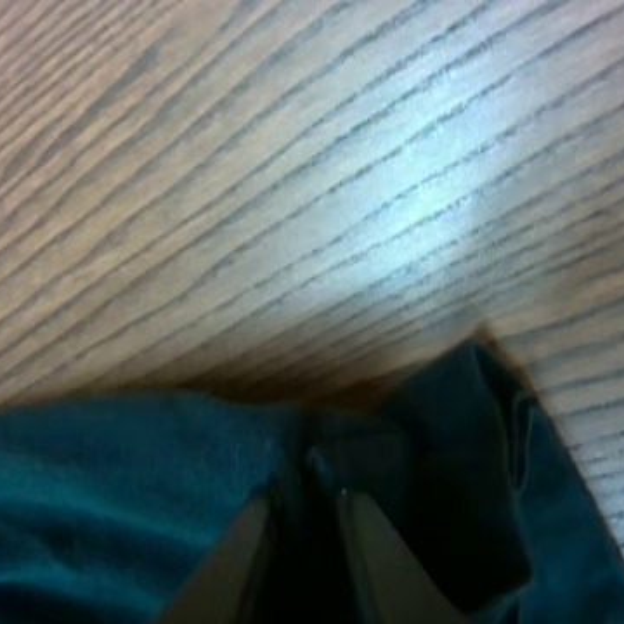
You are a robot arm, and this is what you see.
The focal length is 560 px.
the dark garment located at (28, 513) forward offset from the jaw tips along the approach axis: 9.7 cm
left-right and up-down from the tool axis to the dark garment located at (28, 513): left 11.2 cm / down 9.6 cm
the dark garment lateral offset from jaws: left 11.2 cm
